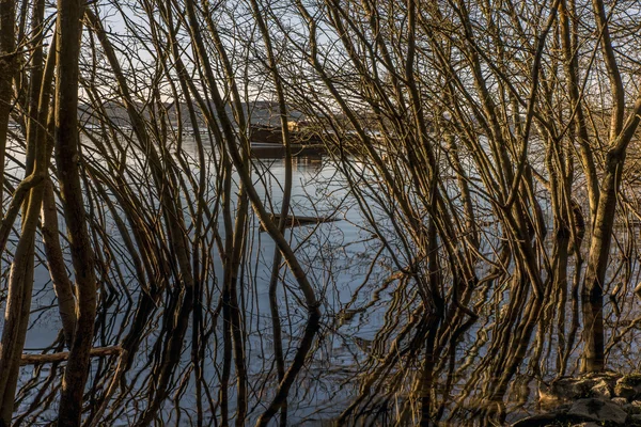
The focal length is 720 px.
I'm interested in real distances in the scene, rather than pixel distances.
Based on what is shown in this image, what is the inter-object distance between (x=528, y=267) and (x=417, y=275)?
168 centimetres

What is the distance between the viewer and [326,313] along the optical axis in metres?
8.00

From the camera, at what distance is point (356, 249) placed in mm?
12430

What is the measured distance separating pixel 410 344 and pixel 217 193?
2576 millimetres

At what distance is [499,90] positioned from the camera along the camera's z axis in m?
8.05

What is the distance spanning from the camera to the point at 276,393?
5.50 metres

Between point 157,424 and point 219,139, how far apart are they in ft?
9.92

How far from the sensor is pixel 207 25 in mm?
6676

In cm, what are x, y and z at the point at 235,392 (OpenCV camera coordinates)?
(-65, 137, 550)

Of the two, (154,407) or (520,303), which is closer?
(154,407)

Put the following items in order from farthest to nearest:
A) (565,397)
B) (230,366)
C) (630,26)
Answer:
(630,26) → (230,366) → (565,397)

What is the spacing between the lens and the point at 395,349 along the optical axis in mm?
6719

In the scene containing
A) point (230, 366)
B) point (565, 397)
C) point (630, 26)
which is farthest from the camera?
point (630, 26)

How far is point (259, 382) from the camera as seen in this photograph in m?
5.77

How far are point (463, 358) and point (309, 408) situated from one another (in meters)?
1.83

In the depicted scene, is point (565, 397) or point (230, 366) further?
point (230, 366)

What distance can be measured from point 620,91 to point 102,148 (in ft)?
17.8

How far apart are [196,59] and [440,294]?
12.5 ft

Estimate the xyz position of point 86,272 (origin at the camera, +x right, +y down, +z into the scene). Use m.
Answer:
(-1.26, 0.32, 3.88)

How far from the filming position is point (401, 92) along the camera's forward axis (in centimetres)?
712

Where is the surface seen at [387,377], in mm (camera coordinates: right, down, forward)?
(539, 1325, 5828)

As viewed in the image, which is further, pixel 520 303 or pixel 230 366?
pixel 520 303

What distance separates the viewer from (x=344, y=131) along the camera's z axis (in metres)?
7.65
